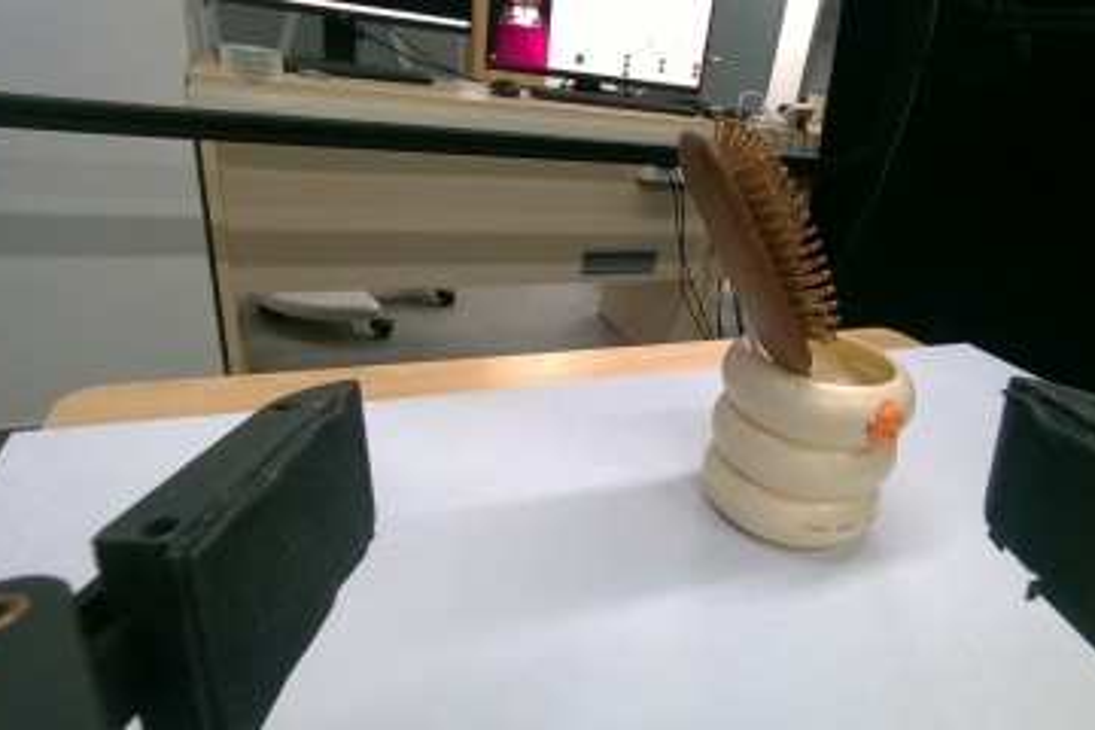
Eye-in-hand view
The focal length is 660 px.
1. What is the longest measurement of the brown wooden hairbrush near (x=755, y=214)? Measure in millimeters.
Probably 109 mm.
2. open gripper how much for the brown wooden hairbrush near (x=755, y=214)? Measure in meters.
Close to 0.043 m.
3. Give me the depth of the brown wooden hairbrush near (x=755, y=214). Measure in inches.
The brown wooden hairbrush near (x=755, y=214) sits about 11.6 in away.
